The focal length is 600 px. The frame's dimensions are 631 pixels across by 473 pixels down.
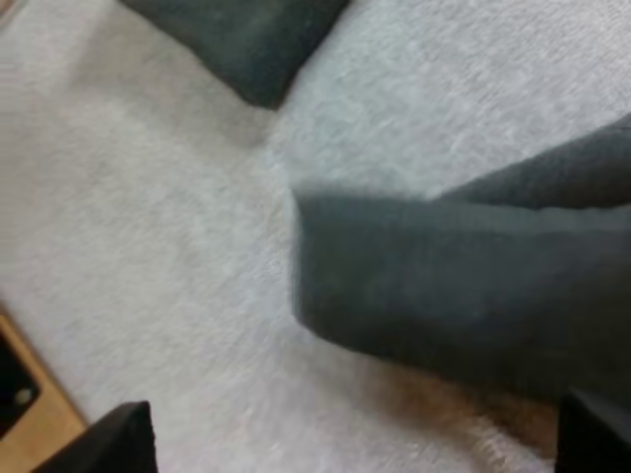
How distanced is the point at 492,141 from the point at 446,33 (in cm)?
6.3

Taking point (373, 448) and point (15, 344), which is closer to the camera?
point (373, 448)

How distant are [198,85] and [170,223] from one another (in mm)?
82

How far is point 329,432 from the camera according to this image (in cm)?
29.8

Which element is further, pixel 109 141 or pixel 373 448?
pixel 109 141

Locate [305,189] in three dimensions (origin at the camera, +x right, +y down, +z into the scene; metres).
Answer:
(-0.009, -0.030, 0.321)

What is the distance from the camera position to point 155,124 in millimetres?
357

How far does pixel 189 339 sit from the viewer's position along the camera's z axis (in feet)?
1.080

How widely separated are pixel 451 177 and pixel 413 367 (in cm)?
9.4

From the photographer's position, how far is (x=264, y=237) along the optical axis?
0.324 m

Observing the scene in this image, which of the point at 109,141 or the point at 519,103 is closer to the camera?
the point at 519,103

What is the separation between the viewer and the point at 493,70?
0.979 feet

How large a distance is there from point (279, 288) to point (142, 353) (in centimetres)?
8.8

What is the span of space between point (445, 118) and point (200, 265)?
0.501ft

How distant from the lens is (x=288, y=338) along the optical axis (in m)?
0.312

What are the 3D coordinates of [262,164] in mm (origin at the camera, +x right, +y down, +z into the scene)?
(-33, -45, 331)

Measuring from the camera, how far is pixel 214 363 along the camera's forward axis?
32.3 cm

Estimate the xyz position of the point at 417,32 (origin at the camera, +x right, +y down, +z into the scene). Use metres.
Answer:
(0.049, -0.111, 0.314)

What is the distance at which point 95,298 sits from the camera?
1.154 ft

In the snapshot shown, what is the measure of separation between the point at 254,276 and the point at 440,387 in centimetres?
11.2

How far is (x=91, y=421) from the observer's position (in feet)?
1.117
